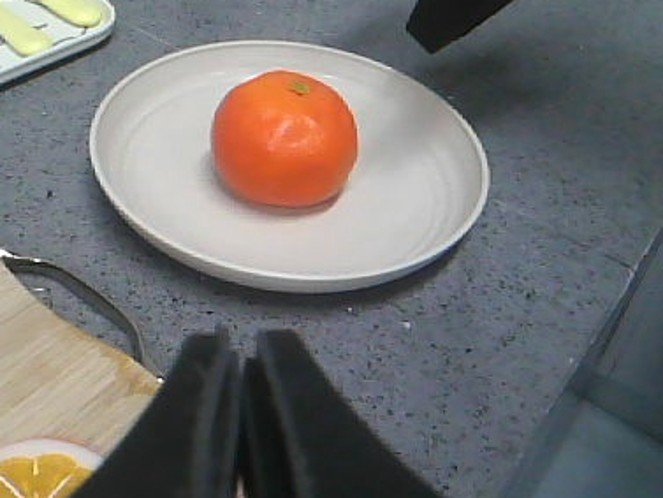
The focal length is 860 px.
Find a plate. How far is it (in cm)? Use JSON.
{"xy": [417, 190], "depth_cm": 44.8}
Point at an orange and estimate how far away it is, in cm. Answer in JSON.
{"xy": [284, 129], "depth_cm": 40.6}
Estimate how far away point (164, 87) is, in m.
0.484
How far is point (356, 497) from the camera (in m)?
0.077
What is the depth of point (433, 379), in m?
0.357
